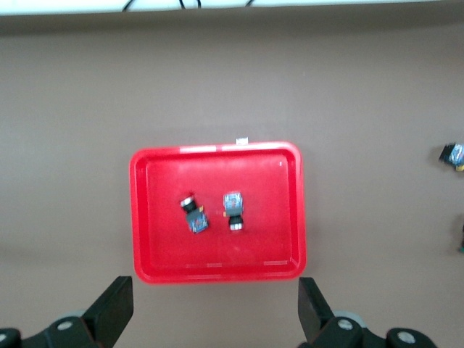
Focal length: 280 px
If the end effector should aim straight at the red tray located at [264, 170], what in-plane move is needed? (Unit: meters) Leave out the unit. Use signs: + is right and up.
(+0.071, +0.040)
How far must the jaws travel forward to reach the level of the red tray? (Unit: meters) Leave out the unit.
0.402
